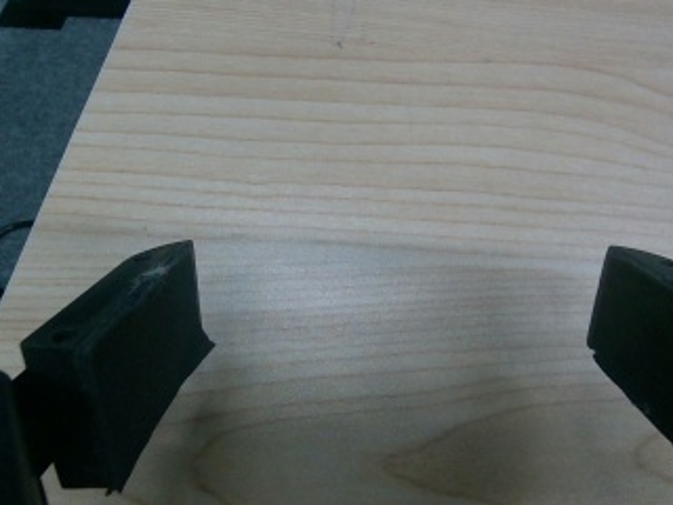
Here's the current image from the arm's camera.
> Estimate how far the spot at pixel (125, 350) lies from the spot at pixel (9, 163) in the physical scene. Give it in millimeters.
1138 millimeters
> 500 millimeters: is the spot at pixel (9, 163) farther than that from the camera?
Yes
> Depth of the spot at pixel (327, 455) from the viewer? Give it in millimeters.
104 millimeters
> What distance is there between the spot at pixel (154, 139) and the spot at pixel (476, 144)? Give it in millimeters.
104 millimeters
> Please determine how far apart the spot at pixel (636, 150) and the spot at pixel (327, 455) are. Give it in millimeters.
136 millimeters
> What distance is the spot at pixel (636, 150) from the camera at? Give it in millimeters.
147 millimeters
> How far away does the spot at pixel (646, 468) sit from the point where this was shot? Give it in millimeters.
102 millimeters
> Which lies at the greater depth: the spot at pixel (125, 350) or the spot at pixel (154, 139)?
The spot at pixel (154, 139)
